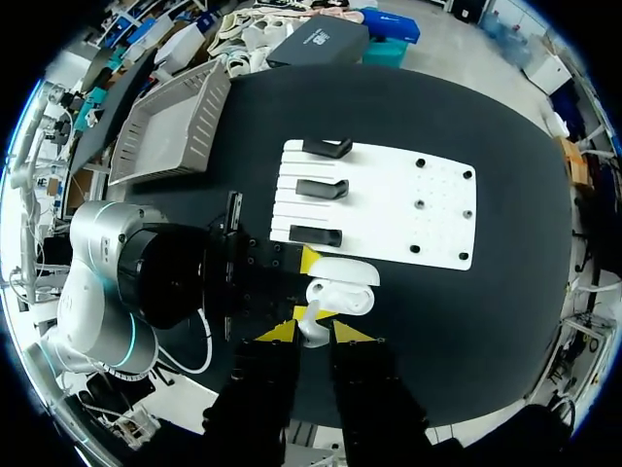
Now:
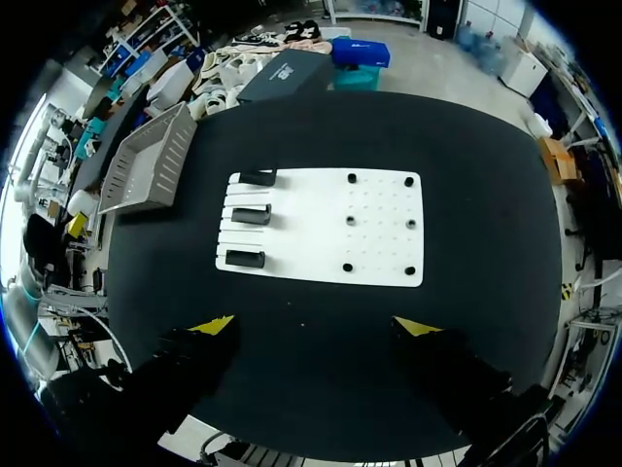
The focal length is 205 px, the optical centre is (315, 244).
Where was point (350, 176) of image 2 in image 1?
[419, 161]
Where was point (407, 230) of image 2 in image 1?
[464, 219]
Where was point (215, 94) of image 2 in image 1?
[236, 55]
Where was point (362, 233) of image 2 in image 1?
[428, 218]
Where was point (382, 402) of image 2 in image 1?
[424, 373]
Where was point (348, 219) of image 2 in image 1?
[417, 202]
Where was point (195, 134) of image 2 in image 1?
[229, 95]
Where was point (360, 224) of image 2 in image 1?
[426, 208]
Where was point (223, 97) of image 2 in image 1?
[246, 58]
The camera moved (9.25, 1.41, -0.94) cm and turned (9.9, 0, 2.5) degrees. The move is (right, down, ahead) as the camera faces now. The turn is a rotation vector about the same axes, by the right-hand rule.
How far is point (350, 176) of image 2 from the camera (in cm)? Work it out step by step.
In image 1: (419, 161)
Lens distortion: too large to triangulate
Estimated depth ≈ 26.3 cm
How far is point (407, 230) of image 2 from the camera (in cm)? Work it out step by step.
In image 1: (464, 219)
Lens distortion: too large to triangulate
Estimated depth ≈ 24.9 cm
